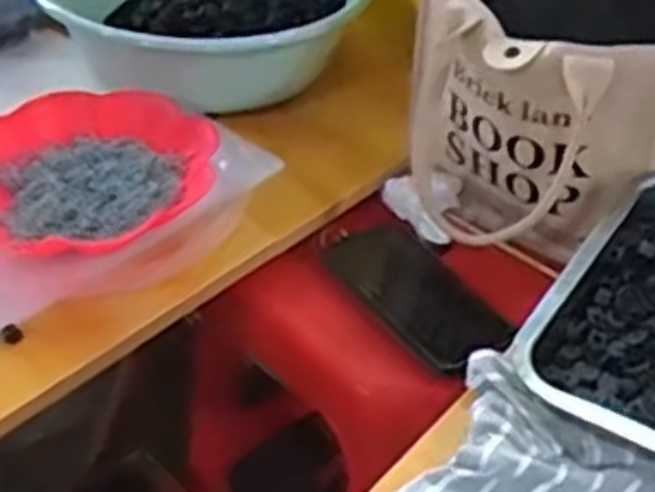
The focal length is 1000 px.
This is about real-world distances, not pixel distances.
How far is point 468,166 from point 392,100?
0.182 m

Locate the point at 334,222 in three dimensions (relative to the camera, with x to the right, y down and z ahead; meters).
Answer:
(0.006, -0.019, 0.816)

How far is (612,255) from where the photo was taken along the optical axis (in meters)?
0.639

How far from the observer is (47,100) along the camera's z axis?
823 millimetres

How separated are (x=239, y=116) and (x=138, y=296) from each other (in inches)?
9.14

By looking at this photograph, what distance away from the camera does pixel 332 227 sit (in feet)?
2.670

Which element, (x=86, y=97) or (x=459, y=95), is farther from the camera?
(x=86, y=97)

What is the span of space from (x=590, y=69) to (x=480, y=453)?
0.907 feet

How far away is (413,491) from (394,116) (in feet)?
1.585

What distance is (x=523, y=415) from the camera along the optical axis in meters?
0.563

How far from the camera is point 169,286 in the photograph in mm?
745

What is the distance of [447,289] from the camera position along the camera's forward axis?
0.897 metres

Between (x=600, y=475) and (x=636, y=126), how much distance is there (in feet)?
0.863

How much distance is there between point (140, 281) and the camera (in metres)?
0.742

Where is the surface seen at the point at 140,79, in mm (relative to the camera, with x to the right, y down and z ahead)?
(-158, -141, 857)

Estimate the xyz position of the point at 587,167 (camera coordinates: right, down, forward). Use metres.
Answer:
(0.191, -0.058, 0.722)

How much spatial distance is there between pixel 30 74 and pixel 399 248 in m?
0.376

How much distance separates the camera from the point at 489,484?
53.4 cm

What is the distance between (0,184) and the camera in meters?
0.779
